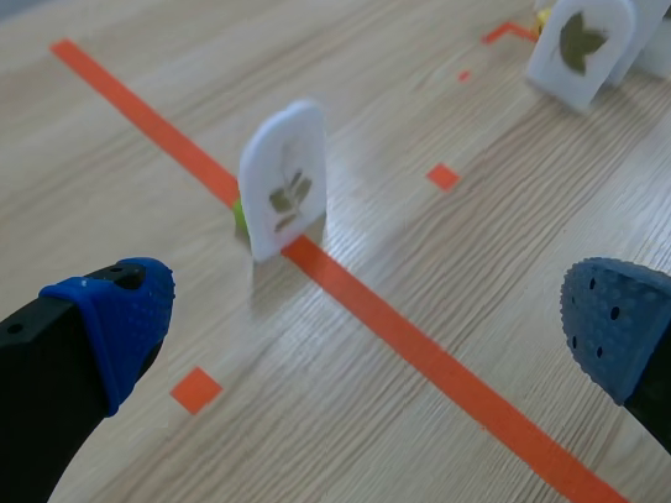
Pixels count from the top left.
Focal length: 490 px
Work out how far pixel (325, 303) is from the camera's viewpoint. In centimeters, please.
28.6 cm, roughly.
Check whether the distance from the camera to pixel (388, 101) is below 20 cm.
nope
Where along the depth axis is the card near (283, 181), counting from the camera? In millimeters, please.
Depth: 267 mm.
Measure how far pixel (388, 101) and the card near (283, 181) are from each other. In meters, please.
Looks like 0.164 m.
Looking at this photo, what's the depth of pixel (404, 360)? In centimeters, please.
26.9 cm, roughly.
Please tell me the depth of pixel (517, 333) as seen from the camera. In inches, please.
Roughly 11.1 in from the viewpoint.
